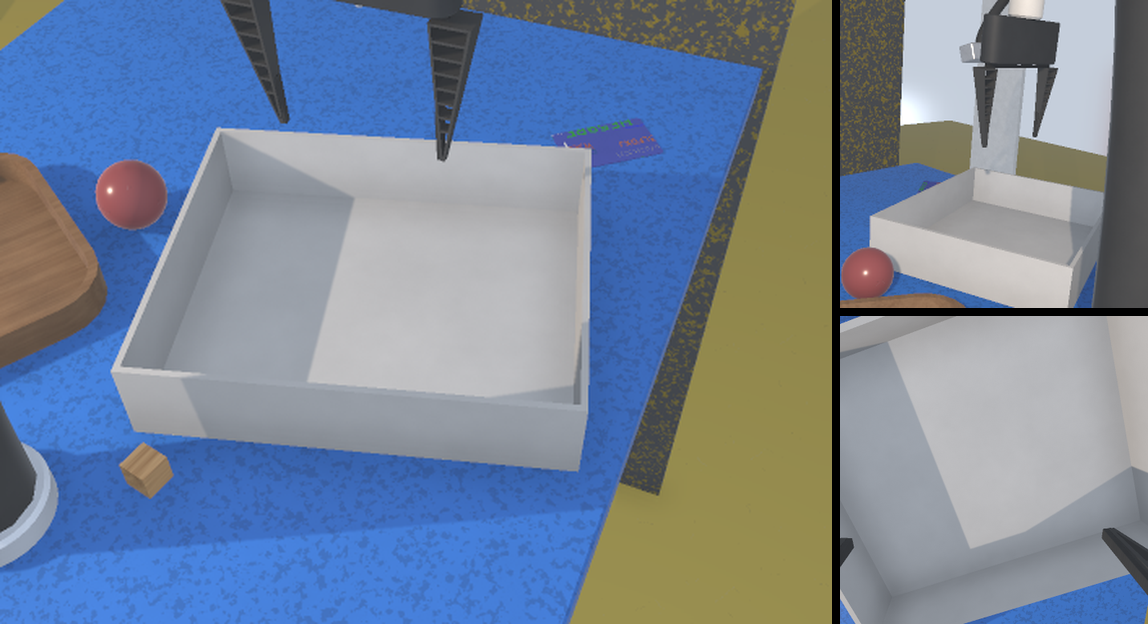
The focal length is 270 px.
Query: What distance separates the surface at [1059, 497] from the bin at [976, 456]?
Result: 4 in
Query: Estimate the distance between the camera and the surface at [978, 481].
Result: 11 in
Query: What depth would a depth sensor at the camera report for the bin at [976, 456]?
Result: 10 in
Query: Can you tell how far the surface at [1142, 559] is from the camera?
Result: 4 in
